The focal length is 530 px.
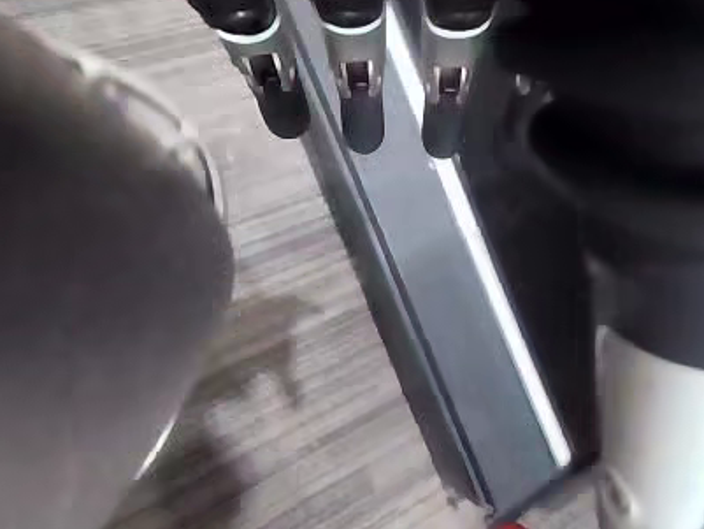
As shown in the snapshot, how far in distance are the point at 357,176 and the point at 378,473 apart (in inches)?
13.97

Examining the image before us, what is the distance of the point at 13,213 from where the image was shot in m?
0.115

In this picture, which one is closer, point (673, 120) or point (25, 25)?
point (673, 120)

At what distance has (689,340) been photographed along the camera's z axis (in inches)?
2.85

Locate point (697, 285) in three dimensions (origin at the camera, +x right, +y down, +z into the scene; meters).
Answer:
(0.047, 0.003, 0.067)

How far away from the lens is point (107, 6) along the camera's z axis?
62.6 cm

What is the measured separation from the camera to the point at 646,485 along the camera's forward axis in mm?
91

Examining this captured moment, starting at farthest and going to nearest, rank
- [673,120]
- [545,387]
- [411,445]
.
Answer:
[411,445] > [545,387] > [673,120]

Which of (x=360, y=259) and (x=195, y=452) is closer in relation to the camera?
(x=195, y=452)

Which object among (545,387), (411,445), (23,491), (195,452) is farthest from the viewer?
(411,445)

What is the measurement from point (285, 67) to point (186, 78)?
543mm

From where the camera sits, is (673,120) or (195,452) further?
(195,452)

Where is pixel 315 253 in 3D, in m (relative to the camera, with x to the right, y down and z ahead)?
(-0.041, -0.013, 0.647)

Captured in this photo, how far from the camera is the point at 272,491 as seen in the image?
23.98 inches

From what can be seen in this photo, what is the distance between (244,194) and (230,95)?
0.115m

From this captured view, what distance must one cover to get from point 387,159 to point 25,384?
437 millimetres

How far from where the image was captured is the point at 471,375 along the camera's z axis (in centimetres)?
51.2

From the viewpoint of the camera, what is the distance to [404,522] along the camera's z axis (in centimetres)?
63.6

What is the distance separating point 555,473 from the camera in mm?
518

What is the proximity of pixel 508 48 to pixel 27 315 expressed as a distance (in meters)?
0.102

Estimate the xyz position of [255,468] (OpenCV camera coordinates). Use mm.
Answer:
(-104, 225, 608)

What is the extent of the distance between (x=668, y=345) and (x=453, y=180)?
0.467 metres

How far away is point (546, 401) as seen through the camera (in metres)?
0.523
